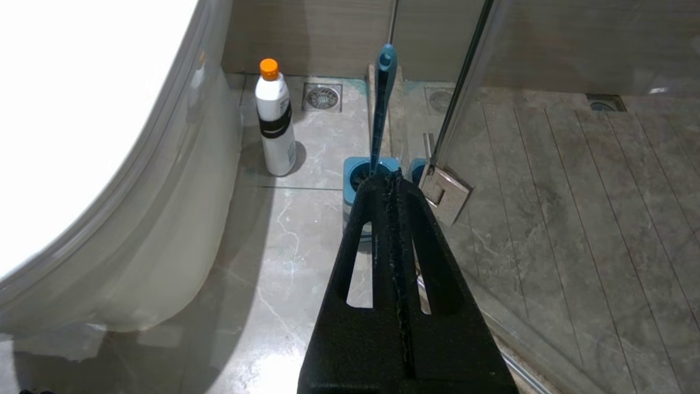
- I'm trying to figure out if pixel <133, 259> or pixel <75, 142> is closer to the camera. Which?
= pixel <75, 142>
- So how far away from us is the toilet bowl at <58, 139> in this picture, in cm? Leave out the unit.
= 35.8
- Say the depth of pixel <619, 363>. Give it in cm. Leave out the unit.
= 58.6
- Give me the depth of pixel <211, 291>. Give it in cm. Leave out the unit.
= 68.7
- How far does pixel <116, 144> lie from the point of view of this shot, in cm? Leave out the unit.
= 35.4
